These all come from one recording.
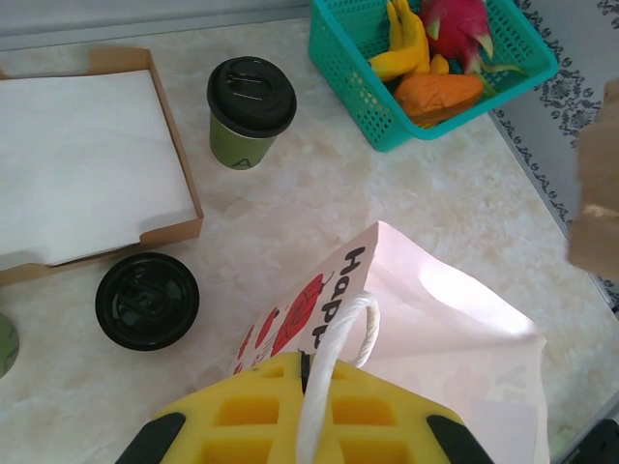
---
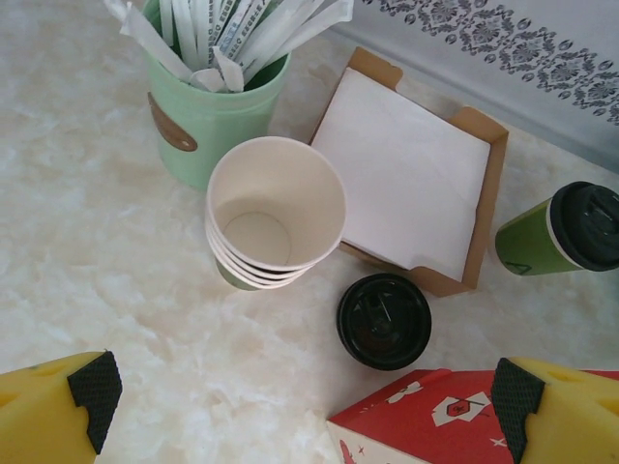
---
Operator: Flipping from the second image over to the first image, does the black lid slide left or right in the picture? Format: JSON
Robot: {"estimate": "left"}
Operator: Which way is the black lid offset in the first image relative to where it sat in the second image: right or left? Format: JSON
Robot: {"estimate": "left"}
